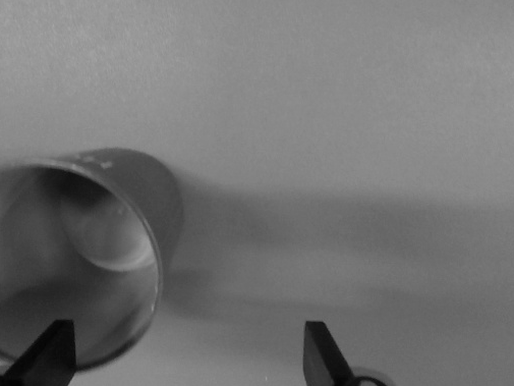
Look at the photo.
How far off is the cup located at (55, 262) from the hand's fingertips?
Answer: 0.099 metres
